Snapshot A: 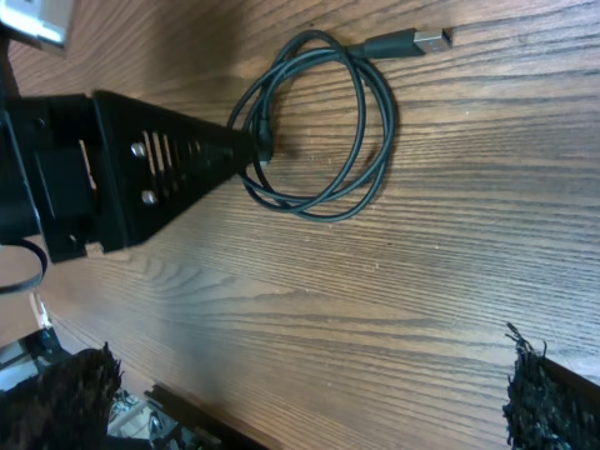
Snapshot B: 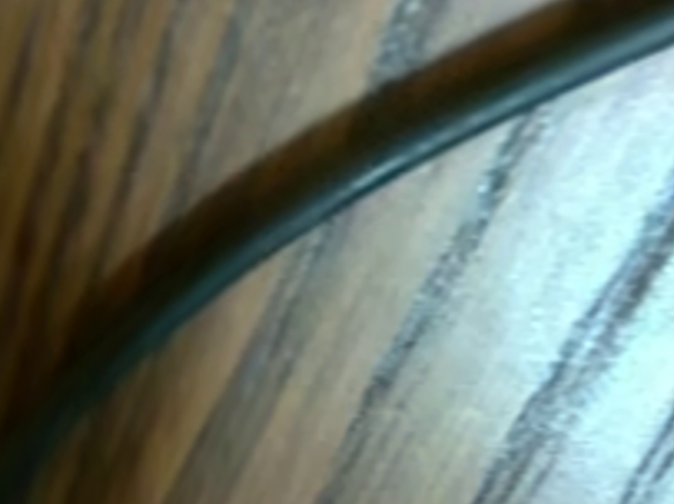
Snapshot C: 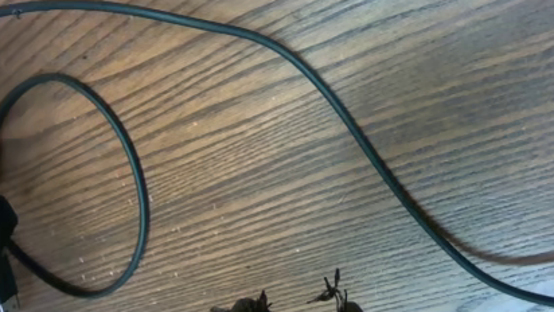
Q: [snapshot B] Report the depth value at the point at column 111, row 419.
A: Seen from the camera, the point at column 111, row 419 lies at a depth of 8.0 centimetres.
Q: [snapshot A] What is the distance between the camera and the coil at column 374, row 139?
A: The camera is separated from the coil at column 374, row 139 by 21.8 centimetres.
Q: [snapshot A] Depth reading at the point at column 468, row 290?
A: The camera is separated from the point at column 468, row 290 by 21.3 centimetres.
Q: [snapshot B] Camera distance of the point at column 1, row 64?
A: The depth at the point at column 1, row 64 is 6.9 centimetres.
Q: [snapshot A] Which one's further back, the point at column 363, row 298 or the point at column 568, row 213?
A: Depth comparison of the point at column 363, row 298 and the point at column 568, row 213: the farther is the point at column 363, row 298.
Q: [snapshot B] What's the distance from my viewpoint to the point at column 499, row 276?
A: Looking through the camera, the point at column 499, row 276 is about 8.2 centimetres away.
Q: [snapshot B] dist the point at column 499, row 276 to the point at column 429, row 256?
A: The distance of the point at column 499, row 276 from the point at column 429, row 256 is about 0.5 centimetres.
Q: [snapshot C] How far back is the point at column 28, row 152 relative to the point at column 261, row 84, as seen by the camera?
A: Subtracting the depth of the point at column 261, row 84 from that of the point at column 28, row 152 gives 5.2 centimetres.
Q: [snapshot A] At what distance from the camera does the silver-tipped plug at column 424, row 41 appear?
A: Along the camera's viewing axis, the silver-tipped plug at column 424, row 41 is 17.3 centimetres out.
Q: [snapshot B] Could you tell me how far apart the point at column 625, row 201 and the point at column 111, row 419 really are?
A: The 3D distance between the point at column 625, row 201 and the point at column 111, row 419 comes to 3.9 centimetres.
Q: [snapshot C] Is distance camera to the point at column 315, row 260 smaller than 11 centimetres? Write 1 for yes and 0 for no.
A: 0
